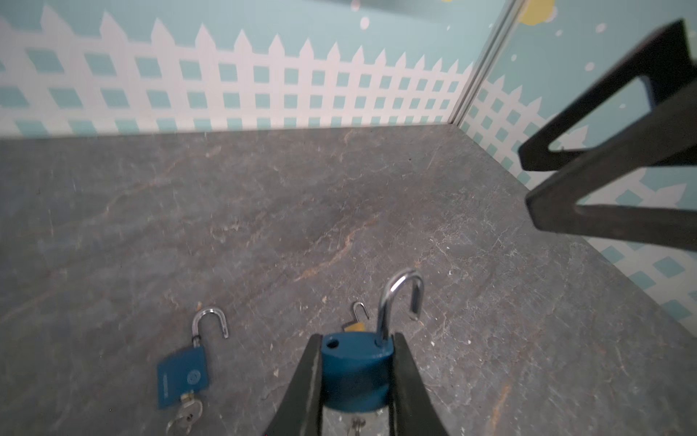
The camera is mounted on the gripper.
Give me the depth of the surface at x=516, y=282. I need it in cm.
It's about 40.0 cm away.

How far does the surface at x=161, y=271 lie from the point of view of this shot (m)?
Maybe 0.289 m.

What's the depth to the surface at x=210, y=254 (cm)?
31.6 cm or so.

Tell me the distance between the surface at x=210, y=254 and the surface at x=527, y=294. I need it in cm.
roughly 47.7 cm

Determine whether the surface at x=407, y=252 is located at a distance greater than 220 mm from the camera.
Yes

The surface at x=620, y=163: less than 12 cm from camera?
Yes

